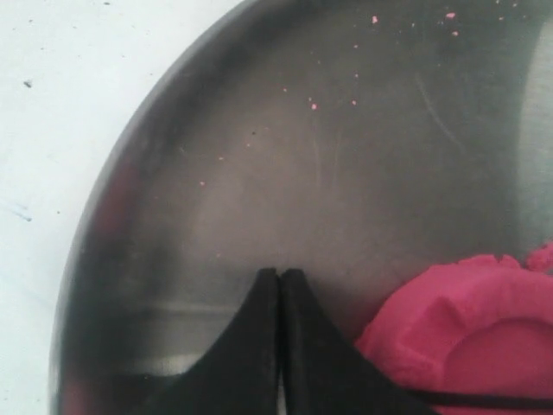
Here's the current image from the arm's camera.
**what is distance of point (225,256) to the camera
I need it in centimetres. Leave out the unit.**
12.8

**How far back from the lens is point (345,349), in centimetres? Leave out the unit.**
7.8

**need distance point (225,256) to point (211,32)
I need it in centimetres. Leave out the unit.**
7.3

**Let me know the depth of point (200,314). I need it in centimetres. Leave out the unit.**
12.5

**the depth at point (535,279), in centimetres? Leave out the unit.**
10.4

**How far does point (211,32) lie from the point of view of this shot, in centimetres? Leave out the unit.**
14.0

